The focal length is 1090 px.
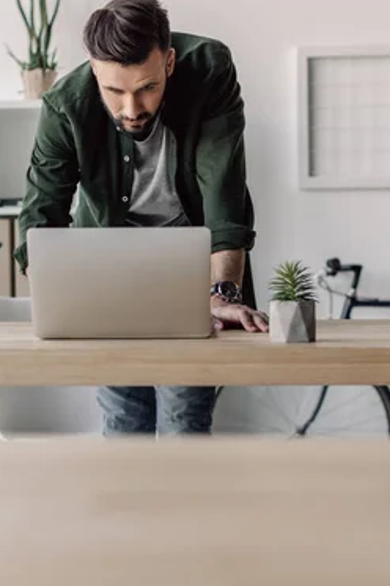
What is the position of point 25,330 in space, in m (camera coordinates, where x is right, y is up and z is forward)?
(-0.37, -0.08, 2.42)

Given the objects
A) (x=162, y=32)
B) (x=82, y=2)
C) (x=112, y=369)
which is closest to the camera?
(x=112, y=369)

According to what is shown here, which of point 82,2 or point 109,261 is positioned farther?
point 82,2

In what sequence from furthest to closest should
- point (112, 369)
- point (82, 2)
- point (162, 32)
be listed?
point (82, 2) > point (162, 32) > point (112, 369)

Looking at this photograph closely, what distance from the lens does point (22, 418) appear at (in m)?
3.44

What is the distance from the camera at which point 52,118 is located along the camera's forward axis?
111 inches

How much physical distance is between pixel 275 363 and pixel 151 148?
1128mm

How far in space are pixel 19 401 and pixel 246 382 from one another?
1.73 meters

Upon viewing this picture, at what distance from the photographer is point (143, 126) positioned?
2.77 meters

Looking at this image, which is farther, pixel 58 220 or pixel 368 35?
pixel 368 35

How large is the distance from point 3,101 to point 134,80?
199cm

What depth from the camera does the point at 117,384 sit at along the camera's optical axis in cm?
192

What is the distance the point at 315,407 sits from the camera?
4.94m

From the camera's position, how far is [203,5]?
15.4 ft

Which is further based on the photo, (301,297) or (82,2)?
(82,2)

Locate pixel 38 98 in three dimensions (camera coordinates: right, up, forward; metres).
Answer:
(-0.65, 0.81, 4.50)

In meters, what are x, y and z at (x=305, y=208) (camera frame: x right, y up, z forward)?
(0.48, 0.37, 4.77)

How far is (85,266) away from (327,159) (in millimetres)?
2847

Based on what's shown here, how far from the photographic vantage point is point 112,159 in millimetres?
2821

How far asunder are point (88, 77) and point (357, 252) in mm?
2248

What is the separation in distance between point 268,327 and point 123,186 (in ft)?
2.22

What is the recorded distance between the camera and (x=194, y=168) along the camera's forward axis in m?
2.87

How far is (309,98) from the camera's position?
4.73 metres
